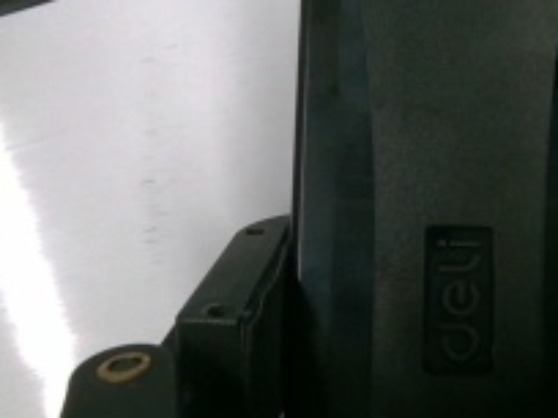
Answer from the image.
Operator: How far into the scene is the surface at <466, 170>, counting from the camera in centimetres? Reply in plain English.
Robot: The estimated depth of the surface at <466, 170> from the camera is 7 centimeters.
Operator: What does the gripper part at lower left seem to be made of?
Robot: Black plastic, with a brass-coloured metal insert.
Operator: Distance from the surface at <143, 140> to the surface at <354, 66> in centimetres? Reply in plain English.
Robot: Between the surface at <354, 66> and the surface at <143, 140>, the distance is 5 centimeters.
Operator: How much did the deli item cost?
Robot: Can't tell from the photo.
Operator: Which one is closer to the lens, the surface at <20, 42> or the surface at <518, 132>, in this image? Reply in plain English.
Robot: Between the surface at <20, 42> and the surface at <518, 132>, the one closer to the camera is the surface at <518, 132>.
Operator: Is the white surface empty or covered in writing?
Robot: It is mostly bare, with only a few faint marks.
